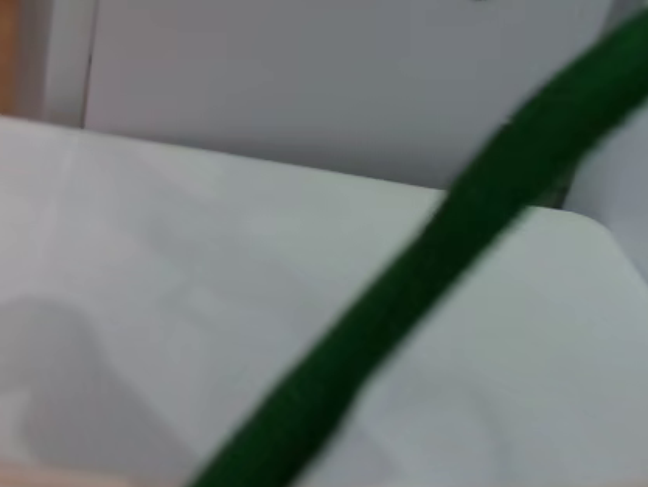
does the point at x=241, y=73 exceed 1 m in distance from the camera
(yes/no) no
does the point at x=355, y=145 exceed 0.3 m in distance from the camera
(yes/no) yes
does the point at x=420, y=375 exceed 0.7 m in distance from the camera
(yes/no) no
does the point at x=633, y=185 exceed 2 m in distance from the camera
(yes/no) no
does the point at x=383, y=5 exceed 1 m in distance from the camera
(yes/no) no
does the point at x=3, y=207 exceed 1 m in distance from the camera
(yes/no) no
